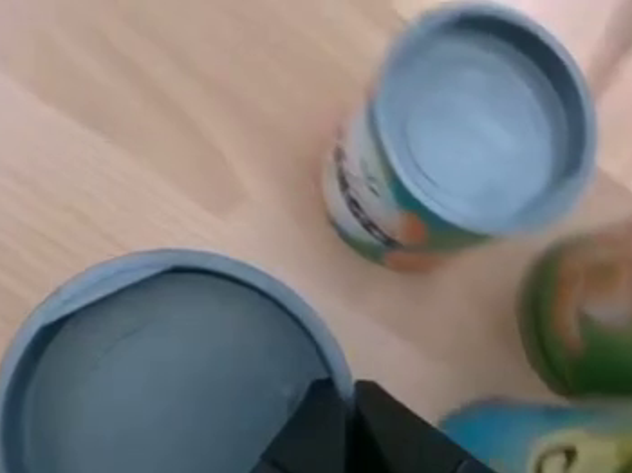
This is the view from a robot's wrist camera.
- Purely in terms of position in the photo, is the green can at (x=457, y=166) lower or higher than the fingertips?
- higher
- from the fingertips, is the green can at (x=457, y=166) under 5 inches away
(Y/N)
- Y
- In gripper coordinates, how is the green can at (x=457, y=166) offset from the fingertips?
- right 1.5 inches, up 1.5 inches and forward 3.0 inches
